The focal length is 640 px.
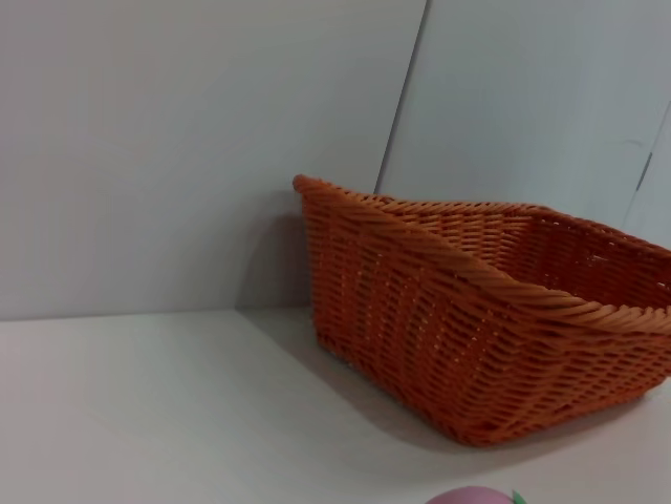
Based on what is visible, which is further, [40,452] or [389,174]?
[389,174]

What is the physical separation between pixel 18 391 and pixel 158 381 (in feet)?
0.239

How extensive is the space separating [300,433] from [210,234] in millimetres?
165

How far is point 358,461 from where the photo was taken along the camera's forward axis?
0.343 m

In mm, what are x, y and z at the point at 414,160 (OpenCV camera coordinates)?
(71, -78, 527)

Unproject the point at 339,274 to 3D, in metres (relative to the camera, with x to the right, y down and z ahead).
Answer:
(0.007, 0.013, 0.425)

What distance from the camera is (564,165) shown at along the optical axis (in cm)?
64.6

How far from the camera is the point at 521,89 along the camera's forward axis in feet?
1.849

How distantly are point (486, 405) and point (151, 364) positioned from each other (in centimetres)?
19.9

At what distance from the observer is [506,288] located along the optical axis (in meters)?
0.316

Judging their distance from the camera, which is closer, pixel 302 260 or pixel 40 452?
pixel 40 452

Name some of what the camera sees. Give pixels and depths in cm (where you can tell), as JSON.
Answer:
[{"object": "basket", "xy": [472, 316], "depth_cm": 34.1}, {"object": "peach", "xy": [477, 496]}]

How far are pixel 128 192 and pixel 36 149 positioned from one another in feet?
0.197

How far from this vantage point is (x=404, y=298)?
0.376m

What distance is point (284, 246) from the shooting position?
0.495m

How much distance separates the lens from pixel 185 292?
0.462m

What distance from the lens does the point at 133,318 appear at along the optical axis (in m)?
0.440

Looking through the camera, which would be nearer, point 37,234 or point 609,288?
point 37,234
